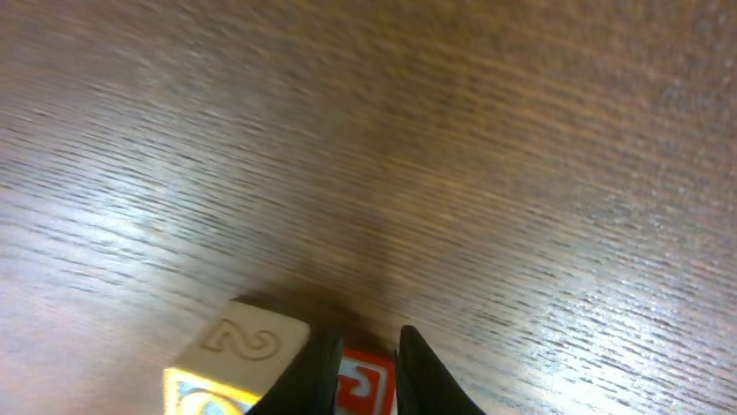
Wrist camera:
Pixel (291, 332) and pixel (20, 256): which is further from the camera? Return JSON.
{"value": "pixel (20, 256)"}
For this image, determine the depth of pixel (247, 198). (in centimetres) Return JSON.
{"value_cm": 10.8}
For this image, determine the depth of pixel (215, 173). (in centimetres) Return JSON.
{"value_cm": 10.7}
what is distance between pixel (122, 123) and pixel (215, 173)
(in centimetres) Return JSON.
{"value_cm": 3.1}
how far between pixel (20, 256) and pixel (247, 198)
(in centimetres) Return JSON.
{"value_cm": 10.1}
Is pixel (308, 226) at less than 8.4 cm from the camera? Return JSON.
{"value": false}
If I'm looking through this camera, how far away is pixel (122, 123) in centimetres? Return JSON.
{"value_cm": 10.8}
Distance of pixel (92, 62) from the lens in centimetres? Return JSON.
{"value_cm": 10.3}
